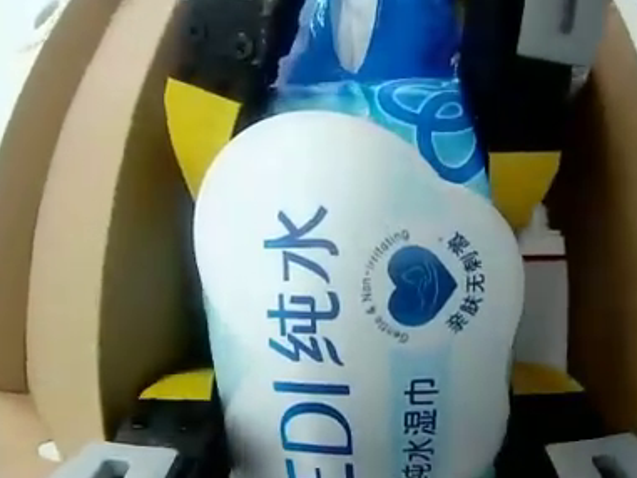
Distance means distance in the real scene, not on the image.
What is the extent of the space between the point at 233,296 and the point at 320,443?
0.040 metres

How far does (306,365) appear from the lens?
2.97 inches

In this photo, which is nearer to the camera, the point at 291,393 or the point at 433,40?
the point at 291,393

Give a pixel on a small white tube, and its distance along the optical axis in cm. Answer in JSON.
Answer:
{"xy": [544, 303], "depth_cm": 11.6}

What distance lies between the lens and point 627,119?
0.079 metres

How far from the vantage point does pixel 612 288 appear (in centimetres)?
9.0

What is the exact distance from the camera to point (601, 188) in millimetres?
98

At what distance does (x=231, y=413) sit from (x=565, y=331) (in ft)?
0.409

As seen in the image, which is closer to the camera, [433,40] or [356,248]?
[356,248]

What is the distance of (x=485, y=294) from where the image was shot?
0.071 metres

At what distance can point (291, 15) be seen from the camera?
7.1 cm

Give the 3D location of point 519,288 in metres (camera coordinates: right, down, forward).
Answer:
(0.045, 0.012, 0.072)

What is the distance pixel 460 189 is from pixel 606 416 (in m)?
0.099

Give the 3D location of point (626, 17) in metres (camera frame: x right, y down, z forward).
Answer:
(0.105, -0.076, 0.069)

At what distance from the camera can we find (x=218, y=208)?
8.2 centimetres

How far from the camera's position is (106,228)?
79 millimetres

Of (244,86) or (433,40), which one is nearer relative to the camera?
(244,86)

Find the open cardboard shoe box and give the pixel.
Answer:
[87,194]

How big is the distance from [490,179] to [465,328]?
0.037 m
